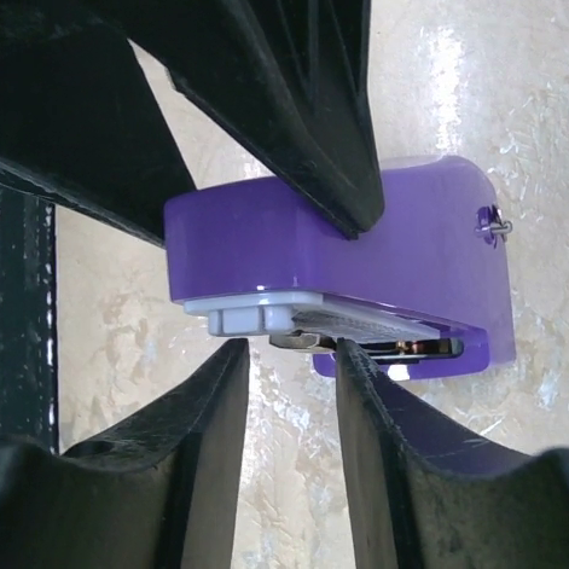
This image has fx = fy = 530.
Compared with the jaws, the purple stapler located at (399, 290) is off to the right.
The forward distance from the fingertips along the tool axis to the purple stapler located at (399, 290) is 1.3 centimeters.
